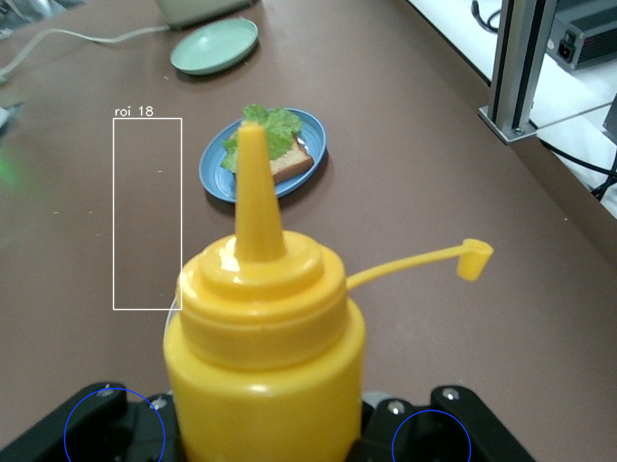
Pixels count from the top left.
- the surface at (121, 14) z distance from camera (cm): 121
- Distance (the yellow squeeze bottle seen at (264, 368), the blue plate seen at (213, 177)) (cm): 54
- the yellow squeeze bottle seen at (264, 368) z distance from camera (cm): 8
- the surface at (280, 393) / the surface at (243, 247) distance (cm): 3
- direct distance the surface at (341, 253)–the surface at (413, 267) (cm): 9
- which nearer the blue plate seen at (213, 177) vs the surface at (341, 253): surface at (341, 253)
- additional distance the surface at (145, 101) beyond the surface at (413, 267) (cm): 39
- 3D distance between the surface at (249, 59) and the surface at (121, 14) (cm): 67
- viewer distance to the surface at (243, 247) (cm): 8
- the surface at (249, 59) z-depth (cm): 83
